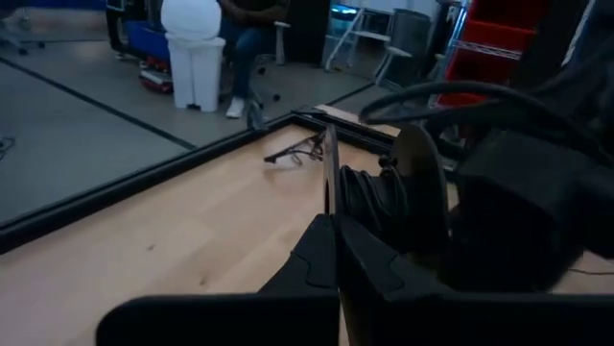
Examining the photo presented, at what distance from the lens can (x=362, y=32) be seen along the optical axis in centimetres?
429.4

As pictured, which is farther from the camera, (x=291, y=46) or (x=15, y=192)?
(x=291, y=46)

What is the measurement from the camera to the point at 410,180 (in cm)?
13.3

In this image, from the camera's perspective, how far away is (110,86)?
2.887 metres

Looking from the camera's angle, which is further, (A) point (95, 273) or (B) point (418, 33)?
(B) point (418, 33)

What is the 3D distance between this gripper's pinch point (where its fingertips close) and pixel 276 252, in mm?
246

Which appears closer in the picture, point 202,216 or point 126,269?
point 126,269

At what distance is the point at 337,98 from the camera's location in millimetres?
3234

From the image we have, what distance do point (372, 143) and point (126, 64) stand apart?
3.894 meters

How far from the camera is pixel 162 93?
2.932m

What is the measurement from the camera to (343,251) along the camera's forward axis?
84mm

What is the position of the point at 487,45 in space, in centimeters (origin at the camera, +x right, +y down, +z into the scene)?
(86.2, -62.5, 148.2)

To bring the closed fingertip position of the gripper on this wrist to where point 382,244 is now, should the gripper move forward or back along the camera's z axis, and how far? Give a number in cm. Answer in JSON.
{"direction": "back", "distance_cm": 2.9}

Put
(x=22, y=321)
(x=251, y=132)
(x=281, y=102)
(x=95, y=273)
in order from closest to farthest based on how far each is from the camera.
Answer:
(x=22, y=321), (x=95, y=273), (x=251, y=132), (x=281, y=102)

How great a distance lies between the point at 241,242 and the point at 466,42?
164.0 centimetres

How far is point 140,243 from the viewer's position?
321 mm

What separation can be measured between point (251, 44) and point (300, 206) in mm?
2500

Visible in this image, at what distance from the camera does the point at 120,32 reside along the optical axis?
3373 millimetres

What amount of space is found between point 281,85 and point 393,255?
345.6 cm

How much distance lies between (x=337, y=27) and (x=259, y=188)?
4.492 metres

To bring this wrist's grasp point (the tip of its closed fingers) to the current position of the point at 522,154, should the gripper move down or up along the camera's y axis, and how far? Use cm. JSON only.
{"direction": "up", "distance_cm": 3.0}

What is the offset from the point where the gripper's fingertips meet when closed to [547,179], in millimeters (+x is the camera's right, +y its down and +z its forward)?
(104, -17, 38)

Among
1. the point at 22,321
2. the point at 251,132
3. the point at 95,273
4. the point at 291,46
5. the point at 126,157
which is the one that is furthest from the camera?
the point at 291,46

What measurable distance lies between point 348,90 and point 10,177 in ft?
9.664

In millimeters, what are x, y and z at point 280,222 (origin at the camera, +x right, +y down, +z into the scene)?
(-35, 58, 387)

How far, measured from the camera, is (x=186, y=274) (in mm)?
297

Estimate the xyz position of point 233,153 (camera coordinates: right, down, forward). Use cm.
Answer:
(-12.5, -3.7, 51.7)
